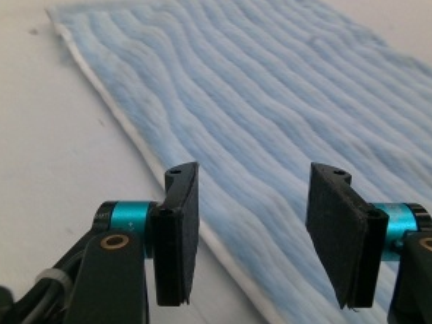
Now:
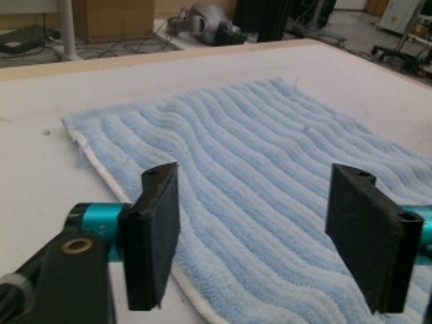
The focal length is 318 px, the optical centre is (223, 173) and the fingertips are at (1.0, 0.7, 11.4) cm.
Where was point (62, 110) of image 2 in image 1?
[48, 4]
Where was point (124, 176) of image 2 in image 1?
[105, 72]
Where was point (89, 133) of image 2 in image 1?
[75, 29]
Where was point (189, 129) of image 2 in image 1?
[180, 30]
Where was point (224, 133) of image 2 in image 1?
[220, 38]
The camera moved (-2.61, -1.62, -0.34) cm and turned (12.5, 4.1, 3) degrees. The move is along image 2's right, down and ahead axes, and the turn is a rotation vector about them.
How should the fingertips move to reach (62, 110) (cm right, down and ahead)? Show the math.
Same point in image 1: (48, 4)
Lens distortion: small
Without the rotation = (48, 4) rotated by (-12.5, -4.1, -3) degrees = (27, 89)
Parallax in x = 27 - 62 = -35 px
Pixels from centre = 27 - 223 = -196 px
Depth = (focal length · move right - pixels from centre · move ahead) / parallax = (318 · (-2.61) - (-196) · (-0.34)) / (-35) = (-829.98 - 66.64) / (-35) = -896.62 / (-35) = 25.6 cm
Right of the camera ≈ -13.1 cm
Down from the camera ≈ -5.2 cm
Offset = (right, down, depth) - fingertips = (-13.1, -5.2, 25.6) - (1.0, 0.7, 11.4) = (-14.1, -5.9, 14.2) cm
Between the fingers? no
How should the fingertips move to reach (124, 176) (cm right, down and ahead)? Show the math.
Same point in image 1: (105, 72)
Lens distortion: small
Without the rotation = (105, 72) rotated by (-12.5, -4.1, -3) degrees = (81, 149)
Parallax in x = 81 - 124 = -43 px
Pixels from centre = 81 - 223 = -142 px
Depth = (focal length · move right - pixels from centre · move ahead) / parallax = (318 · (-2.61) - (-142) · (-0.34)) / (-43) = (-829.98 - 48.28) / (-43) = -878.26 / (-43) = 20.4 cm
Right of the camera = (x - centre x) · depth / focal length = (124 - 223) · 20.4 / 318 = -6.4 cm
Down from the camera = (y - centre y) · depth / focal length = (176 - 173) · 20.4 / 318 = 0.2 cm
Offset = (right, down, depth) - fingertips = (-6.4, 0.2, 20.4) - (1.0, 0.7, 11.4) = (-7.4, -0.5, 9.0) cm
Between the fingers? no
